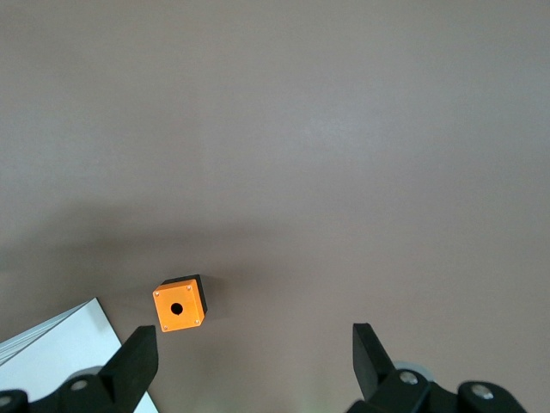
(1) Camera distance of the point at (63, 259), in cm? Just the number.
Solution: 64.3
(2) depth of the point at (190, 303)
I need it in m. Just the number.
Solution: 0.587
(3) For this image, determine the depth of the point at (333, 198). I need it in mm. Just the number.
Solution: 628
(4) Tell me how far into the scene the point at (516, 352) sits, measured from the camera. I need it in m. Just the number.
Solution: 0.663
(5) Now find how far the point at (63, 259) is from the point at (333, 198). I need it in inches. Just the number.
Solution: 21.2
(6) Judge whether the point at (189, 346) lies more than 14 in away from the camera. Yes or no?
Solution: yes
